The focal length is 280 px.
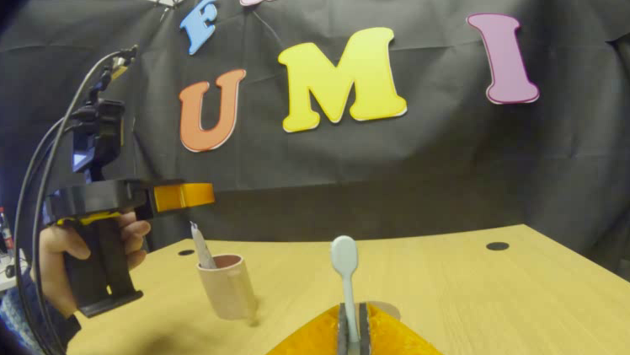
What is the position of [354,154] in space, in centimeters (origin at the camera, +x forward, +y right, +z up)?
(67.0, 9.7, 6.5)

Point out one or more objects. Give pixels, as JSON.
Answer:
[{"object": "round coaster", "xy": [386, 310]}, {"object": "toothbrush", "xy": [345, 273]}]

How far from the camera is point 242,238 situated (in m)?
0.817

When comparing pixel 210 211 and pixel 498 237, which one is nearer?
pixel 498 237

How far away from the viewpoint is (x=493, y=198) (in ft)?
1.847

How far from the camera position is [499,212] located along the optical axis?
56.1cm

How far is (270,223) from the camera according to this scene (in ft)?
2.548

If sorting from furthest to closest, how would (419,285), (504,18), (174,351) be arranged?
(504,18)
(419,285)
(174,351)

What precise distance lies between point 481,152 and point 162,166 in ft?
3.511

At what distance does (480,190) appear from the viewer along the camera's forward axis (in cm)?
57.3

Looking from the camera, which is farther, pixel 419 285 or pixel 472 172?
pixel 472 172

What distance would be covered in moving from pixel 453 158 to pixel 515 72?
0.312 metres

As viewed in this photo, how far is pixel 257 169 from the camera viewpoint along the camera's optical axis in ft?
2.568

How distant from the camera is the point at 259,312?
35.3 centimetres

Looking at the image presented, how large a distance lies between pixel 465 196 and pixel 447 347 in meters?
0.478

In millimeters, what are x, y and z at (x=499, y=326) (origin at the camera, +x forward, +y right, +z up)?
(207, 200, -194)

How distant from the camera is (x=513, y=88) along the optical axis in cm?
48.9

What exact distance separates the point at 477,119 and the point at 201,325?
0.720 metres
